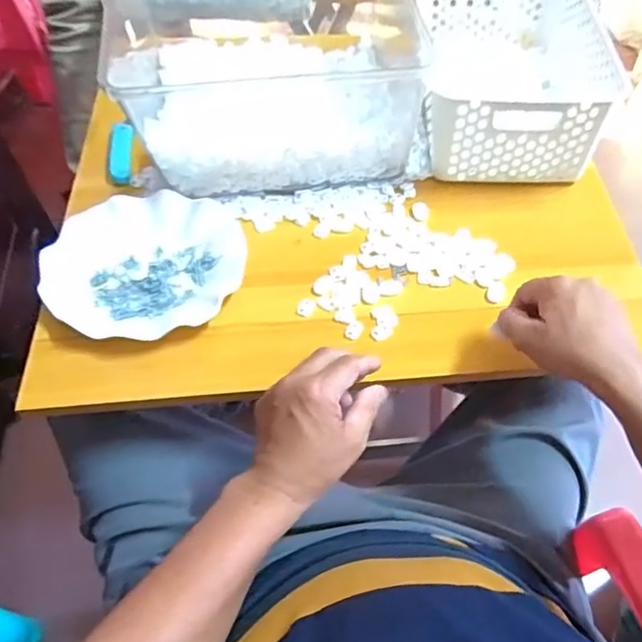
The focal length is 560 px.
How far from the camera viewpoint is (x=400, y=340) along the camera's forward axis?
52.4cm

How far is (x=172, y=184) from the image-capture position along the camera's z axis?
0.630m

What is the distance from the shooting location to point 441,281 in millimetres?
567

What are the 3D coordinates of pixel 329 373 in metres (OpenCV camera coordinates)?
(0.008, 0.040, 0.422)

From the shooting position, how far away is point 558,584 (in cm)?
43.7

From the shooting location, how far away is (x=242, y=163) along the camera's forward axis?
0.623m

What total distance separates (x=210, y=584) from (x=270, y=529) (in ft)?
0.171

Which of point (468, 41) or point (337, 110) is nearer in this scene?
point (337, 110)

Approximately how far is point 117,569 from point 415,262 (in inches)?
15.73

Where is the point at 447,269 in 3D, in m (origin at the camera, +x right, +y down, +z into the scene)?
(0.131, -0.051, 0.573)

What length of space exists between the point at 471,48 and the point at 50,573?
98.4 cm

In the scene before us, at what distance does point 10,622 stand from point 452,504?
65.7 cm

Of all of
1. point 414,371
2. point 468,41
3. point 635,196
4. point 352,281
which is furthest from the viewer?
point 635,196

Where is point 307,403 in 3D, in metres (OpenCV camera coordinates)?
(-0.008, 0.061, 0.407)

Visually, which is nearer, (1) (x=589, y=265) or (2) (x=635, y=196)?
(1) (x=589, y=265)

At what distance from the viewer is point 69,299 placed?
0.564 meters

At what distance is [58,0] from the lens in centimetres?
109.5

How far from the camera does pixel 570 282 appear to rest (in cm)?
43.0

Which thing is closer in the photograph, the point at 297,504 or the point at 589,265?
the point at 297,504

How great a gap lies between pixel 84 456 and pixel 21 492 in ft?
1.542

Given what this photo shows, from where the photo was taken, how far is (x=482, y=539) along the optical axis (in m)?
0.452

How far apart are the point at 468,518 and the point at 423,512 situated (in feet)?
0.136

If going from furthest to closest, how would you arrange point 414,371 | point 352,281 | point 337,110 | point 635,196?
point 635,196, point 337,110, point 352,281, point 414,371
